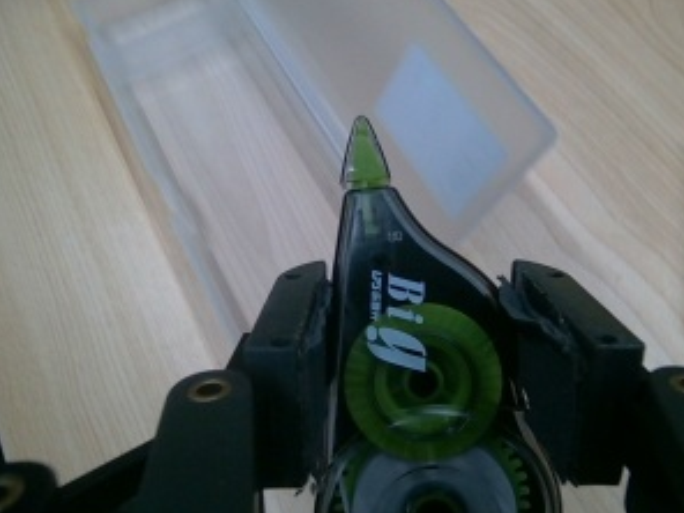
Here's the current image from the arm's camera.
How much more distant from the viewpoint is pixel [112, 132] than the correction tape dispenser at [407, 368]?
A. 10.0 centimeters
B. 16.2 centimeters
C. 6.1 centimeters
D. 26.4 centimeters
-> B. 16.2 centimeters
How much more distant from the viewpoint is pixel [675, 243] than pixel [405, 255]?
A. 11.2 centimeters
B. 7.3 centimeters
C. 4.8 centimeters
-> A. 11.2 centimeters
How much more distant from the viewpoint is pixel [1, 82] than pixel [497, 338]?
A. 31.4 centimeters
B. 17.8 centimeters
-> B. 17.8 centimeters
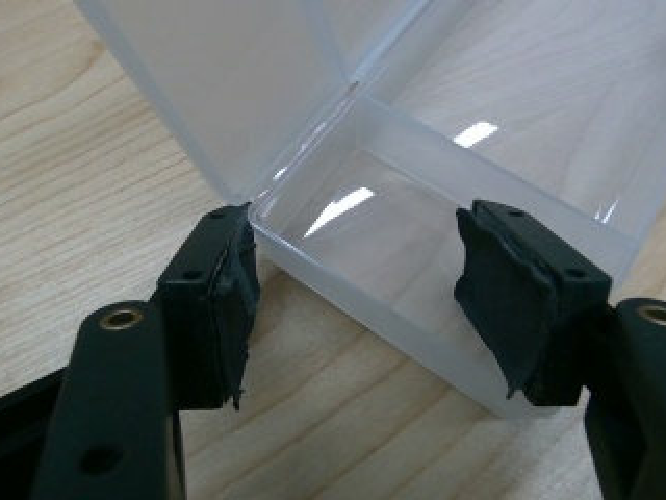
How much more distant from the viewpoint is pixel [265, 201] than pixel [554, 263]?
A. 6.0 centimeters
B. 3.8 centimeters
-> B. 3.8 centimeters
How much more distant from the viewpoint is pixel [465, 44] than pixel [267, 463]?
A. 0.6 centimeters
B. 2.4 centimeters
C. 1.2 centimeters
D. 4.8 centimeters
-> D. 4.8 centimeters
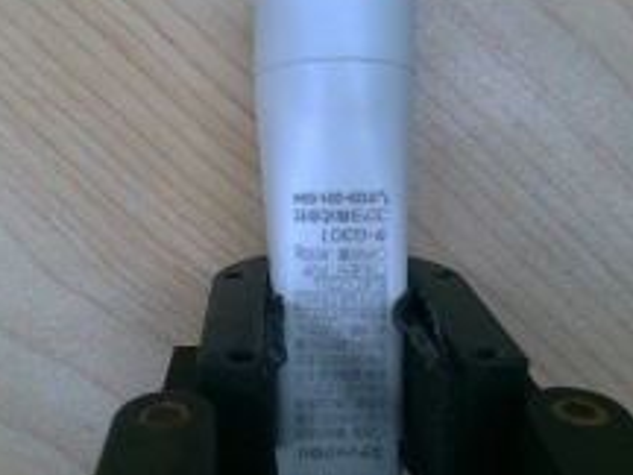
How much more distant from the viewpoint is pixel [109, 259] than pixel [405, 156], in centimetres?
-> 2.7 centimeters
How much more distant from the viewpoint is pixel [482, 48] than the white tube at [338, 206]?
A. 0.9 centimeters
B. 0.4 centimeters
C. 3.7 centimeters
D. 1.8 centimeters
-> C. 3.7 centimeters
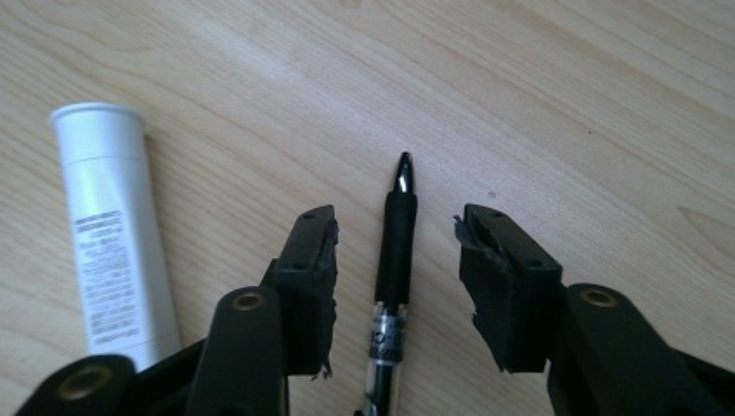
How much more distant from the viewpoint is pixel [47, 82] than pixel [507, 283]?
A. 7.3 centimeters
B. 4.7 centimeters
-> A. 7.3 centimeters
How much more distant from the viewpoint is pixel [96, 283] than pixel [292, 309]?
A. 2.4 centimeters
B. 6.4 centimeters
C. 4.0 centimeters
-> C. 4.0 centimeters
